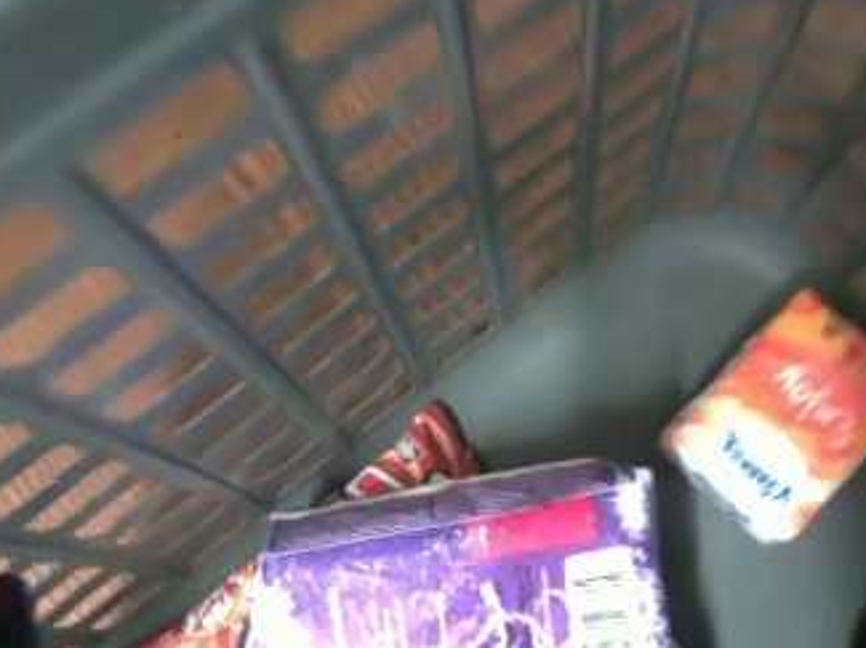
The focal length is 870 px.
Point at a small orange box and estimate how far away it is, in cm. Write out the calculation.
Pixel: (795, 412)
Edge pixels: (715, 499), (865, 333)
Span in the image = √((865 - 715)² + (499 - 333)²) = 224 px
Physical span ≈ 8.0 cm
Depth = focal length · physical span / span in the image = 870 · 8.0 / 224 = 31.1 cm
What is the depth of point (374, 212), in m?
0.200
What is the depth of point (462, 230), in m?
0.238
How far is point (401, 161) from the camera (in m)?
0.191
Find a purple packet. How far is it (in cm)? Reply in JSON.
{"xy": [464, 614], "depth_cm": 24.4}
